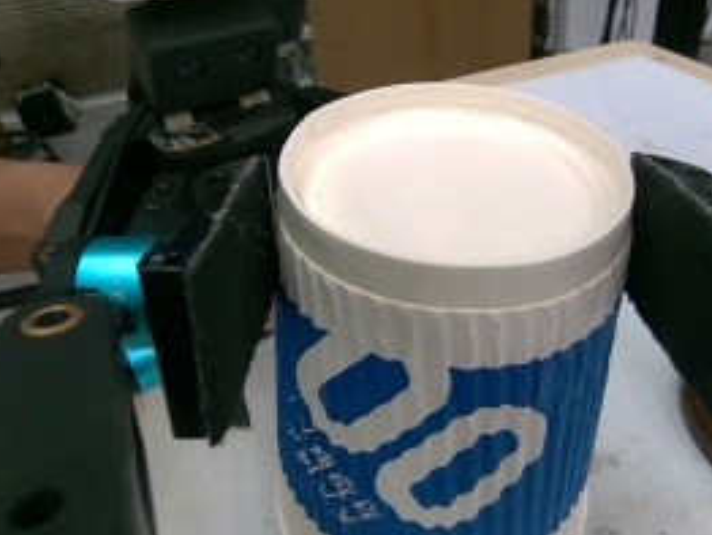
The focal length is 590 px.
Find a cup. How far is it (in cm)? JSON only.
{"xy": [455, 188], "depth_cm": 9.5}
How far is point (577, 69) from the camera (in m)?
0.603
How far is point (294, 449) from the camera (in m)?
0.105
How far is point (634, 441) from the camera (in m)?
0.247
